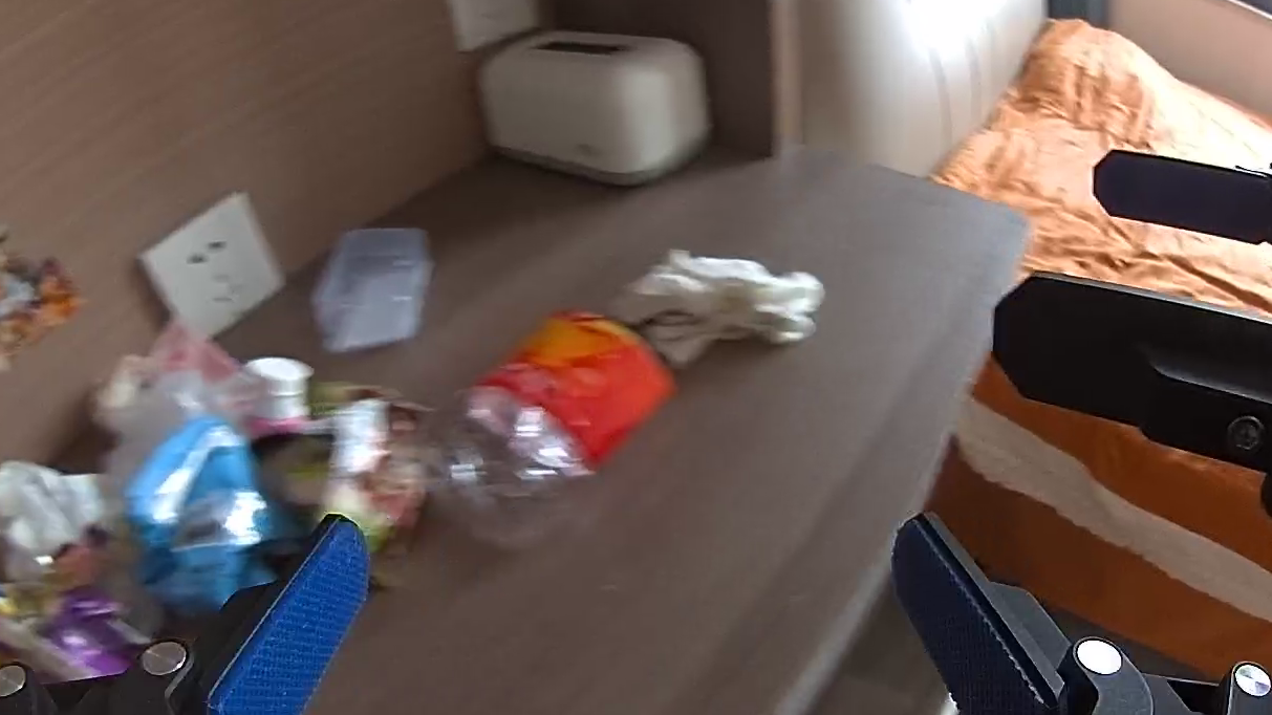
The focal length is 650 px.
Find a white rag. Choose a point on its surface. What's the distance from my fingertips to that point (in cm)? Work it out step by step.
Where the fingertips would meet: at (620, 516), depth ≈ 13.1 cm
White rag: at (688, 302), depth ≈ 32.9 cm
Forward = object depth − fingertip depth = 32.9 − 13.1 = 19.8 cm
Right of the fingertips ≈ 3.4 cm
Down from the fingertips ≈ -5.8 cm
Straight-line distance = √(forward² + right² + down²) = √(19.8² + 3.4² + (-5.8)²) = 20.9 cm
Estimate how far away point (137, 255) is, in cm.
34.5
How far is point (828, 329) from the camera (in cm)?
33.5
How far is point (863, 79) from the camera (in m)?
0.648
